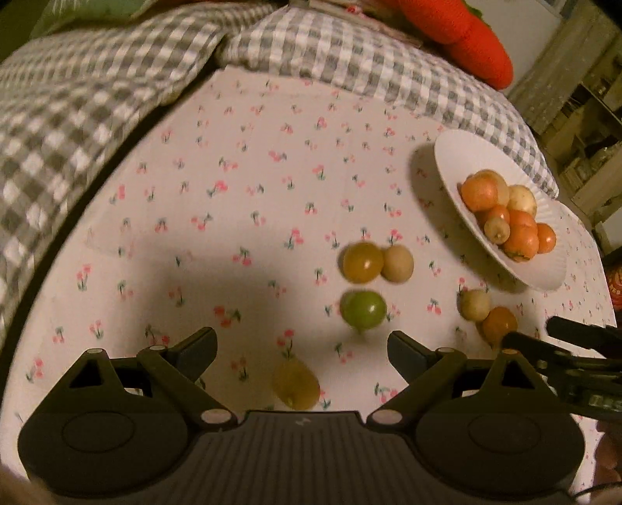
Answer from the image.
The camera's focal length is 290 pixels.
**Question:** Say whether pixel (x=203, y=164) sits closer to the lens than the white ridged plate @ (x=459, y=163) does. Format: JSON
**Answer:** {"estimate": true}

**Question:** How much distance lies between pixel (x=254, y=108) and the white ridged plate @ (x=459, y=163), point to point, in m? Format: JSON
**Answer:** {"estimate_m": 0.236}

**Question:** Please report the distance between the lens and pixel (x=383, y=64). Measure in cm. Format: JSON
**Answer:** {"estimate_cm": 31.4}

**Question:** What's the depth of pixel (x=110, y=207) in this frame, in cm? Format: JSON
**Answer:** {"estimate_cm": 19.7}

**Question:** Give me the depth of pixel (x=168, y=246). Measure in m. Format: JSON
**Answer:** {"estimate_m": 0.193}

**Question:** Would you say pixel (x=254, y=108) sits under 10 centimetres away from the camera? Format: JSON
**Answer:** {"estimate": false}

